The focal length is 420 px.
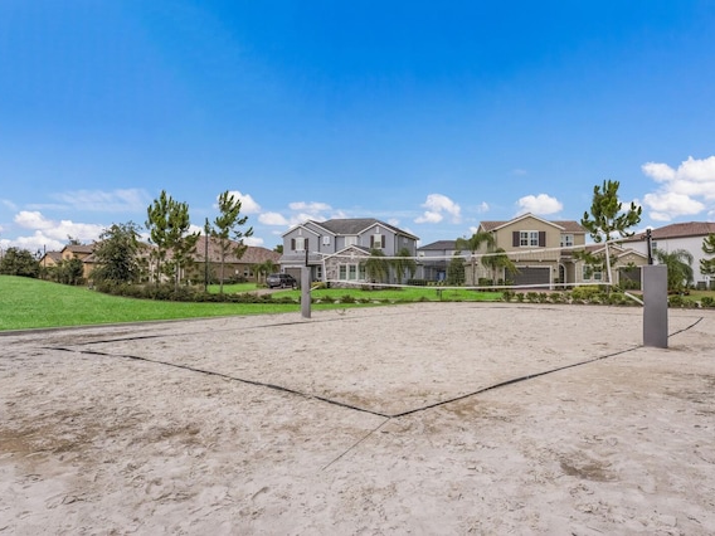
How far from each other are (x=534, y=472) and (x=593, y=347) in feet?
19.4

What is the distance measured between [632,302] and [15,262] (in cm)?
6897

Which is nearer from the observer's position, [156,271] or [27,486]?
[27,486]

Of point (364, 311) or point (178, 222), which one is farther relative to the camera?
point (178, 222)

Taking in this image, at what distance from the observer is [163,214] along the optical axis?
27.7 meters

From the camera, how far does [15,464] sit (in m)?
2.91

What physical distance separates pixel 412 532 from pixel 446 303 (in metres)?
19.3

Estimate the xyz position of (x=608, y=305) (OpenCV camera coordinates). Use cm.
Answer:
(1180, 175, 1970)

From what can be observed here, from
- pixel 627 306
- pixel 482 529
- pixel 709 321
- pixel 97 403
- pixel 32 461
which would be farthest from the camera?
pixel 627 306

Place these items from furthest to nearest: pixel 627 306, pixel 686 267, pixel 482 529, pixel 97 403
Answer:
pixel 686 267, pixel 627 306, pixel 97 403, pixel 482 529

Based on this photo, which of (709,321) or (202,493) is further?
(709,321)

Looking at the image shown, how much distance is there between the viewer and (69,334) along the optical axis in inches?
390

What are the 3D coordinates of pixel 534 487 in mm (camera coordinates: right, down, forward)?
(1035, 1286, 2460)

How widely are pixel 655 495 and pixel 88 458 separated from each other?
3.62 meters

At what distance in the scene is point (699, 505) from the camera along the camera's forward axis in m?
2.25

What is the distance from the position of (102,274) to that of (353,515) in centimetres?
3619

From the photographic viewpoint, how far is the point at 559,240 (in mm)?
36347

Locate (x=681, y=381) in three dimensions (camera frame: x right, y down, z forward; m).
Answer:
(3.85, 1.35, 4.96)

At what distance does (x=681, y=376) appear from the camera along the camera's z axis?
5.24 meters

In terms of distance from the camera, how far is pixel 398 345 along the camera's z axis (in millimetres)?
7920

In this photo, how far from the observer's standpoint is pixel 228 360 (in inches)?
255

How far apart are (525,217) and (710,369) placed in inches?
1264

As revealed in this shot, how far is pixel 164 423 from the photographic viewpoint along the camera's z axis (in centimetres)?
369
